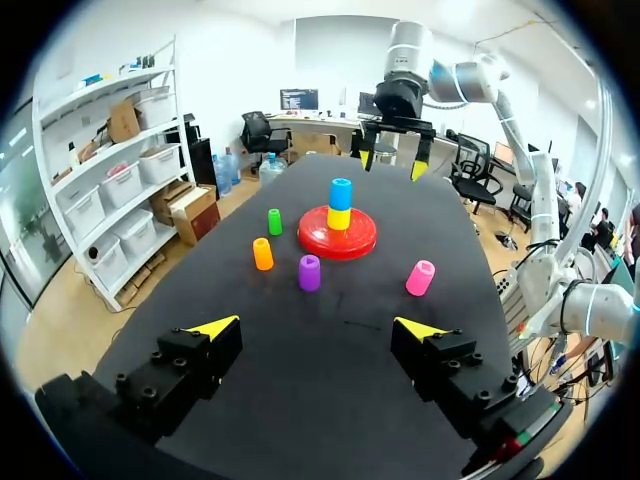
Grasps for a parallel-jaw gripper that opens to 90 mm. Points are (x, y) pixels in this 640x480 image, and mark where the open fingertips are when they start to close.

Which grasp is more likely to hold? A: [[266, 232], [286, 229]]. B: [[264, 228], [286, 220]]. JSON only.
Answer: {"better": "B", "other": "misses"}

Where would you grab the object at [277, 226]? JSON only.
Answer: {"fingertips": [[265, 225], [285, 222]]}

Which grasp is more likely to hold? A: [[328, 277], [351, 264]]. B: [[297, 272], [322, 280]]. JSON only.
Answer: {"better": "B", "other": "misses"}

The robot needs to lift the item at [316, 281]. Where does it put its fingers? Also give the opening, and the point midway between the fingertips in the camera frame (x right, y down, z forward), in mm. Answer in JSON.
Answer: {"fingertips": [[293, 276], [325, 275]], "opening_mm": 54, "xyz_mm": [-28, 53, 347]}

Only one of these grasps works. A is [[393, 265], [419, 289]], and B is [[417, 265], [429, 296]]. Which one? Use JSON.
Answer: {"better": "B", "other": "slips"}

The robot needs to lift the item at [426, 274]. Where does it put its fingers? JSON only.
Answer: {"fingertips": [[405, 273], [433, 287]]}

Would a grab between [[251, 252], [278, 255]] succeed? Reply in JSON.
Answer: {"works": true}

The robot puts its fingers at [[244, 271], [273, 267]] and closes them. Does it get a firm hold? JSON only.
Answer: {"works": false, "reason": "misses"}

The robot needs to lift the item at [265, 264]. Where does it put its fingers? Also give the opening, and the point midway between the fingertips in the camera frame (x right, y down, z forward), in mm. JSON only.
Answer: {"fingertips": [[249, 259], [276, 253]], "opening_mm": 52, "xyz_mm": [-115, 22, 373]}

